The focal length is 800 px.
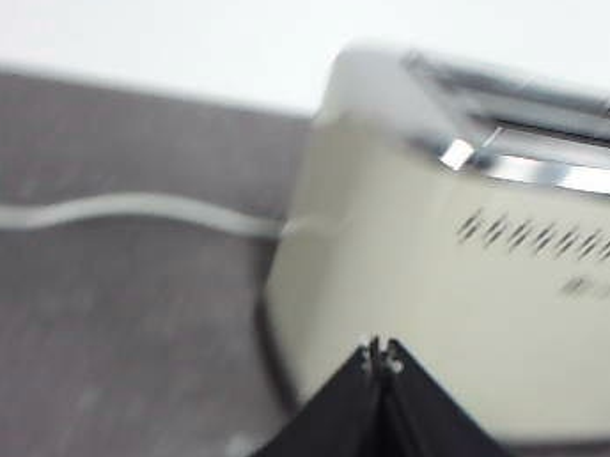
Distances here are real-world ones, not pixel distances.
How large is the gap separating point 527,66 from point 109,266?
59.8 cm

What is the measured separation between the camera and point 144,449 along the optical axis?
40.0 centimetres

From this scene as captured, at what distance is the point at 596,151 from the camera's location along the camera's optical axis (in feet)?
1.273

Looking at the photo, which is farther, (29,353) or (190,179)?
(190,179)

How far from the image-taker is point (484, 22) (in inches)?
34.78

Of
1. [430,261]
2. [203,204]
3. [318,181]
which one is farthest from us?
[203,204]

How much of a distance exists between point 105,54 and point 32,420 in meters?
0.474

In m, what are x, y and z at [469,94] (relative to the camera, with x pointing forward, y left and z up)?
(0.424, -0.088, 0.072)

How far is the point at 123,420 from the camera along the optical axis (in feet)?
1.358

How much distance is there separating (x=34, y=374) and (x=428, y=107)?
24.0 centimetres

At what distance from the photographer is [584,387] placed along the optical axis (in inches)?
17.21

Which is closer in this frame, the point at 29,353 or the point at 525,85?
the point at 29,353

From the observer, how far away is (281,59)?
84.3cm

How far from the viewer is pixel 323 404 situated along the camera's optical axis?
106 mm

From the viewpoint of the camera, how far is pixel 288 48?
839 mm

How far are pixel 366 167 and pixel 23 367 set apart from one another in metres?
0.206

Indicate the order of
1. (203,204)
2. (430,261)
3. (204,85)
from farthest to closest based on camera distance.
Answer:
(204,85), (203,204), (430,261)

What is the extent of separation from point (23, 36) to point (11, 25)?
0.014m

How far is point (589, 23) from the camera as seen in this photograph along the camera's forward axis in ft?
3.017

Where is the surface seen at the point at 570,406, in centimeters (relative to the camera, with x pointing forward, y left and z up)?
(44.3, -14.8, -10.0)

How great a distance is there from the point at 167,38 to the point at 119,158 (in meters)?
0.188

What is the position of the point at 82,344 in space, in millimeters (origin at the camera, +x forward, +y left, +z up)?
(456, 121, -63)

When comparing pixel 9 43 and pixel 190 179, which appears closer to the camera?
pixel 190 179
